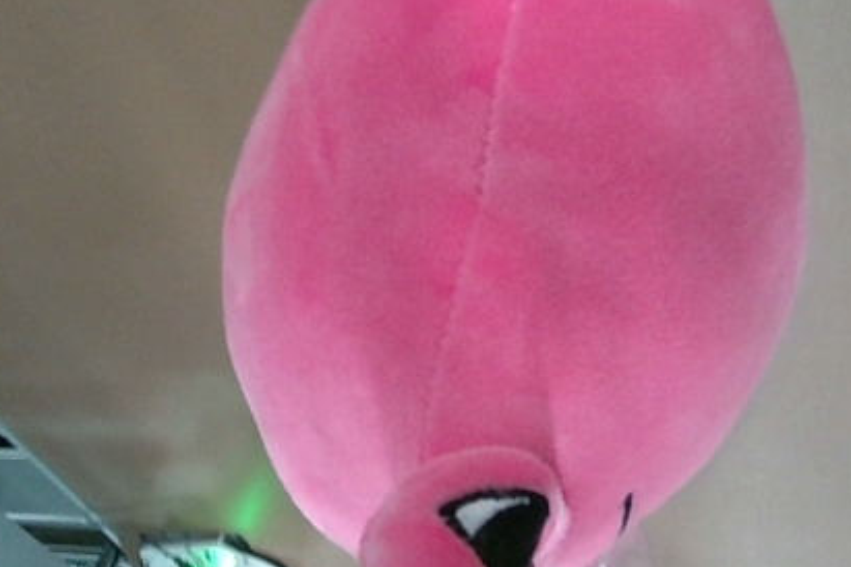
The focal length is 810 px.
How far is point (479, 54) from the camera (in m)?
0.16
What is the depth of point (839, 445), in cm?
73.0
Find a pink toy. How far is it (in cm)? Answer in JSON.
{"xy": [518, 239], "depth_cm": 15.0}
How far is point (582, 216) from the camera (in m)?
0.15
